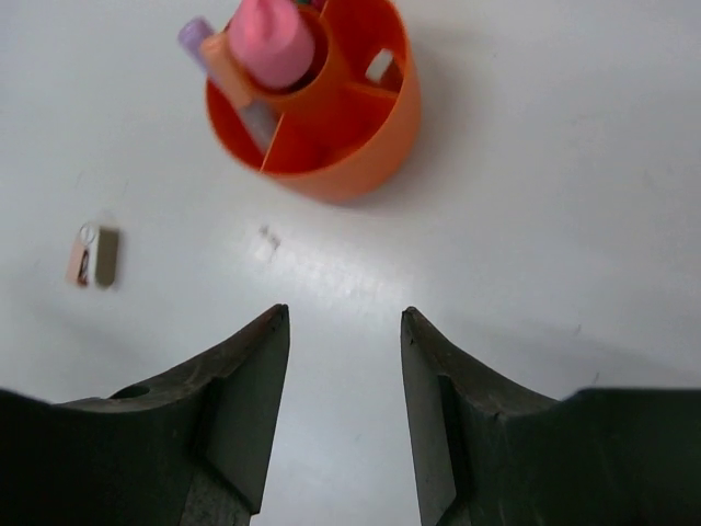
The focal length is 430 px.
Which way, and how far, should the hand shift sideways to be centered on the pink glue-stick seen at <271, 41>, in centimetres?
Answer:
The lateral shift required before the jaws line up with the pink glue-stick seen at <271, 41> is 4.2 centimetres left.
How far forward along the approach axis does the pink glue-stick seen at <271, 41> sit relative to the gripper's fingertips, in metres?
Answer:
The pink glue-stick seen at <271, 41> lies ahead of the gripper tips, along the gripper axis, by 0.152 metres.
